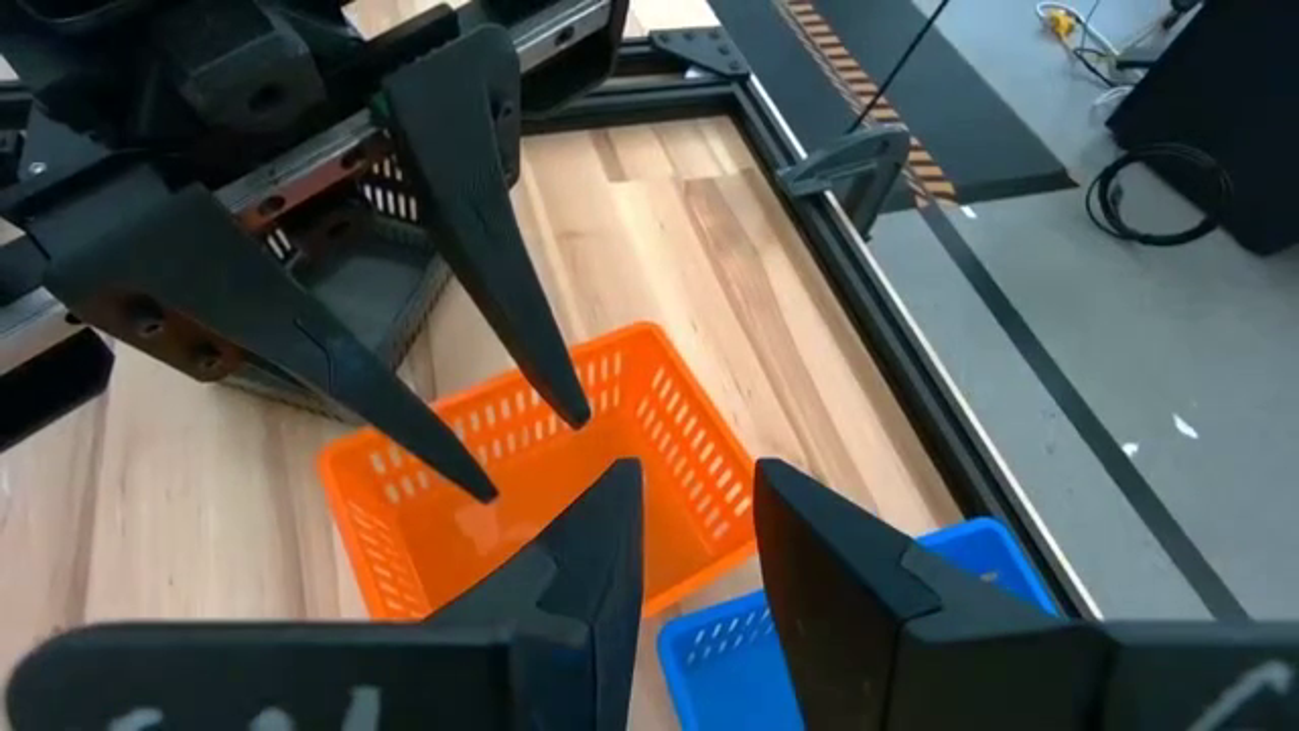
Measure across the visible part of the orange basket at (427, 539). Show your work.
Actual size ≈ 15.4 cm
Edge pixels: (358, 579), (733, 434)
Apparent size = √((733 - 358)² + (579 - 434)²) = 402 px
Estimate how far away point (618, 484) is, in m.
0.09
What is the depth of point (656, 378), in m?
0.31
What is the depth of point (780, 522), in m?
0.09
